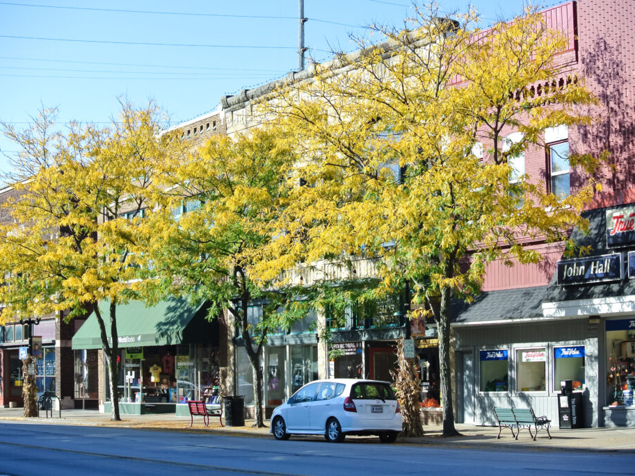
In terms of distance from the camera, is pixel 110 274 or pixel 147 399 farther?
pixel 147 399

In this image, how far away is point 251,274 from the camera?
83.7 feet

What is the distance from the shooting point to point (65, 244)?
32.7 m

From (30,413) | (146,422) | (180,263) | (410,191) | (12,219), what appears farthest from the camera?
(12,219)

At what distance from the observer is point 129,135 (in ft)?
108

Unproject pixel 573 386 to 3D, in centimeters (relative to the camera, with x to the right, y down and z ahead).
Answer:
(688, 400, 2400)

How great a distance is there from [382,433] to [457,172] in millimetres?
6818

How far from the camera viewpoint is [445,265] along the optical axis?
21.9 metres

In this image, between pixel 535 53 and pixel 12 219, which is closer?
pixel 535 53

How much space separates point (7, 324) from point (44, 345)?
402 centimetres

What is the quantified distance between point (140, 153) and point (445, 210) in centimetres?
1572

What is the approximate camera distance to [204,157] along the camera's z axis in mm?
27075

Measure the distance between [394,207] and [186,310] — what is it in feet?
53.0

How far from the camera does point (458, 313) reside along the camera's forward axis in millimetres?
26333

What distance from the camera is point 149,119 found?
33158mm

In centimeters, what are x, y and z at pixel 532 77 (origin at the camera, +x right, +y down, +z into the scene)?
(507, -379, 2103)

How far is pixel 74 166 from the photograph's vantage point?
32275 millimetres

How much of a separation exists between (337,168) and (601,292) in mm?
7596

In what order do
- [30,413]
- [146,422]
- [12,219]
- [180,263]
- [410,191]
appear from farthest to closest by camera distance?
[12,219] → [30,413] → [146,422] → [180,263] → [410,191]

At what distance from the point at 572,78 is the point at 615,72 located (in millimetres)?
1403

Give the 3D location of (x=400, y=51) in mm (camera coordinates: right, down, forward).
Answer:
(2102, -4735, 22597)

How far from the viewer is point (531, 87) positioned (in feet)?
83.7
